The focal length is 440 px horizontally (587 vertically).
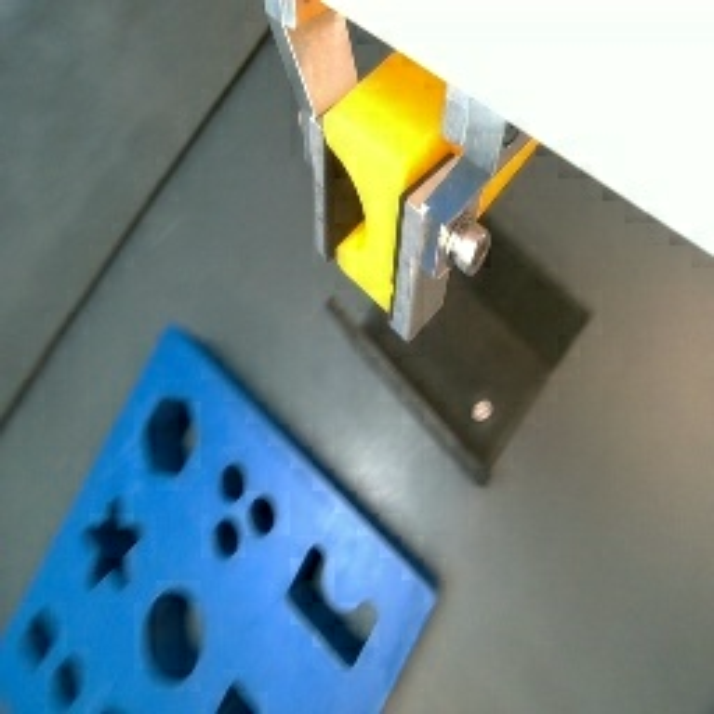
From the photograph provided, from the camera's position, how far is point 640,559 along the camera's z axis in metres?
0.27

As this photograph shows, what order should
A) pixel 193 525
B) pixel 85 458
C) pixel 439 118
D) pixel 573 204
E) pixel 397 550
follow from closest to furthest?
pixel 439 118 < pixel 397 550 < pixel 193 525 < pixel 573 204 < pixel 85 458

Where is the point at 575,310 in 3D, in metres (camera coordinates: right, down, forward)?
(0.139, -0.022, 0.266)

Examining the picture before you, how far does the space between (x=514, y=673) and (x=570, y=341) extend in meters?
0.16

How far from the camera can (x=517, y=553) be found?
11.23 inches

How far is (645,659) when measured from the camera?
0.855 ft

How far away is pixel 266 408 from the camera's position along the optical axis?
1.079 feet

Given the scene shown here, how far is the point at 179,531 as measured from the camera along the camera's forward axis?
0.29 meters

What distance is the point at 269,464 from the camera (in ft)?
0.92

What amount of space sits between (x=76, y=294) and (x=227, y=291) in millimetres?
142

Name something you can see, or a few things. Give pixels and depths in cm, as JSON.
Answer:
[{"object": "fixture", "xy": [481, 355], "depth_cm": 30.3}]

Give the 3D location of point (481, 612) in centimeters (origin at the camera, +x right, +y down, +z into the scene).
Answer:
(8.7, 12.4, 28.5)

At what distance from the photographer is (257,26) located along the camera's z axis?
1.255 ft

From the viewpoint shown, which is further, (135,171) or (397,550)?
(135,171)

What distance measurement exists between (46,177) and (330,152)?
0.33 meters

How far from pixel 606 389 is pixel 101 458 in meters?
0.35

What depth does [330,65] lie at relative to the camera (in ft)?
0.41

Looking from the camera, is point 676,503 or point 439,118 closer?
point 439,118
